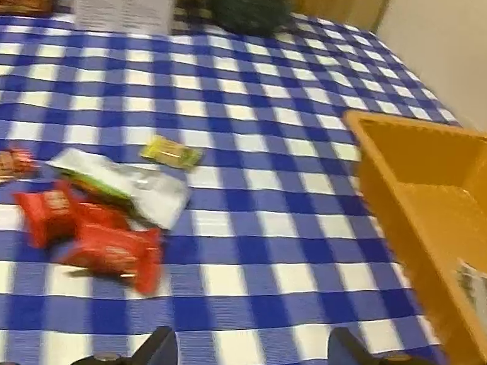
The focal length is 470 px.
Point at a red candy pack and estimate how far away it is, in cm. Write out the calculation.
Location: (128, 253)
Opposite edges: (78, 233), (160, 265)
Size in pixels = sqrt((160 - 78)**2 + (265 - 233)**2) = 88 px
True size ~ 5.9 cm
Depth = focal length * true size / size in pixels = 470 * 5.9 / 88 = 31.5 cm
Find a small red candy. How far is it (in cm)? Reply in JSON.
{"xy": [48, 214], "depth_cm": 29.7}
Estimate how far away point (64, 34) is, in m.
0.531
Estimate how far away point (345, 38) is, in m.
0.755
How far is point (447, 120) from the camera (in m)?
0.630
